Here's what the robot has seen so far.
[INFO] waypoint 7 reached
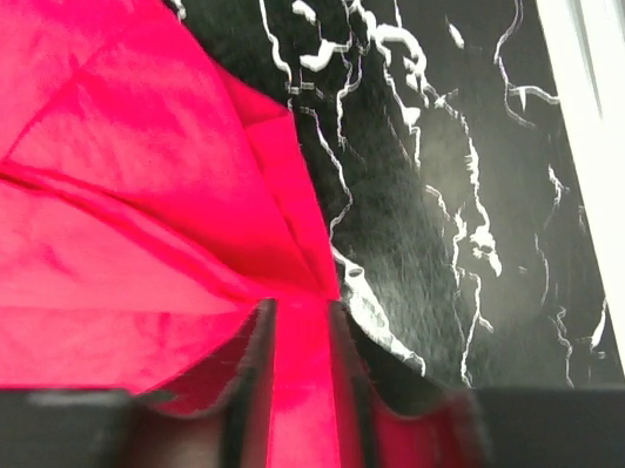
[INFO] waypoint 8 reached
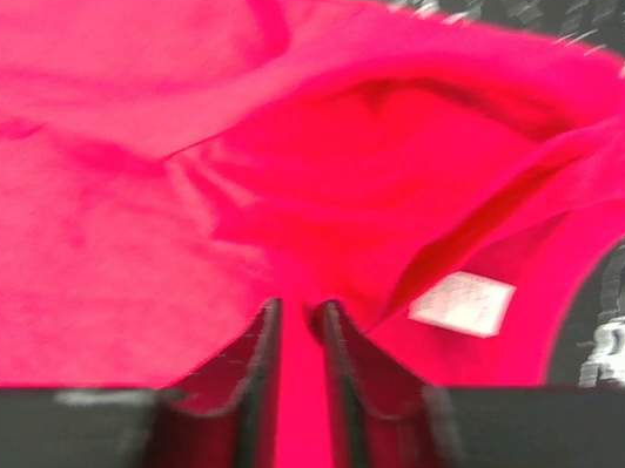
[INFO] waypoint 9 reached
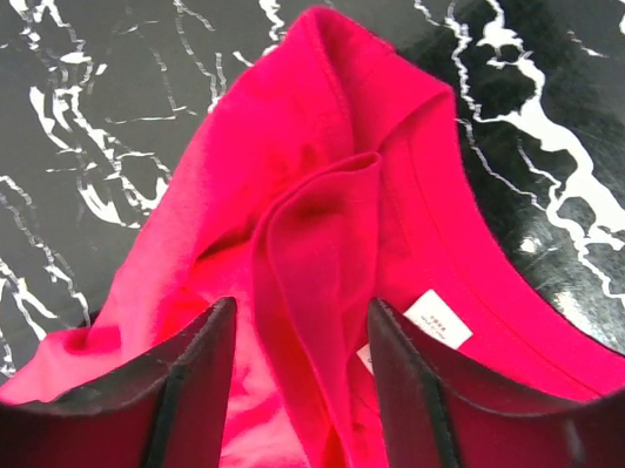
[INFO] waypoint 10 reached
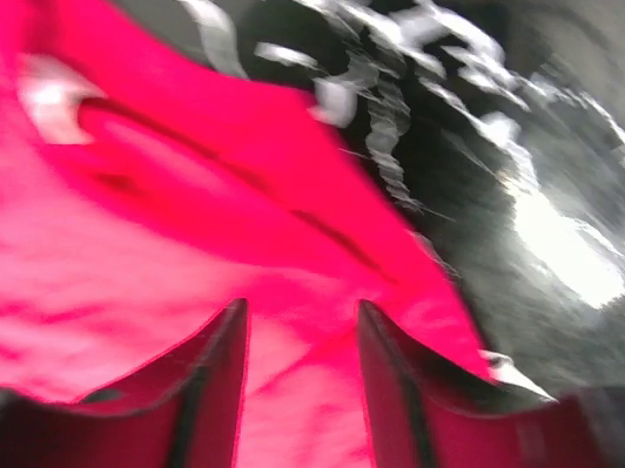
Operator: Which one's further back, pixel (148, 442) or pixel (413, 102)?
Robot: pixel (413, 102)
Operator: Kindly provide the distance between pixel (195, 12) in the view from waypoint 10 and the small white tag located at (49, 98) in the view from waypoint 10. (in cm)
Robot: 6.6cm
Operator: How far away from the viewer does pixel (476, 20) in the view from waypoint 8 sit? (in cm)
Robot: 21.8cm
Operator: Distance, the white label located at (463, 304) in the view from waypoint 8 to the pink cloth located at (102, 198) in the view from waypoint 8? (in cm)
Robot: 16.7cm
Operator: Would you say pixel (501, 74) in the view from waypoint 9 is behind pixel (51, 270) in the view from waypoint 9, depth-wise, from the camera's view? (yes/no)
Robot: no
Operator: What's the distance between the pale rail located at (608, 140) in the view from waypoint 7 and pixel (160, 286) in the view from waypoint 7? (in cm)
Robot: 22.5cm
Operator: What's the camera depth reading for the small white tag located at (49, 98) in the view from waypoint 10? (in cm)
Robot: 16.9cm
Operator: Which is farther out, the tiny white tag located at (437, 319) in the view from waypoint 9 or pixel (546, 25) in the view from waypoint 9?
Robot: the tiny white tag located at (437, 319) in the view from waypoint 9
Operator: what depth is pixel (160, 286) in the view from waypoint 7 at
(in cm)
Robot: 21.8cm
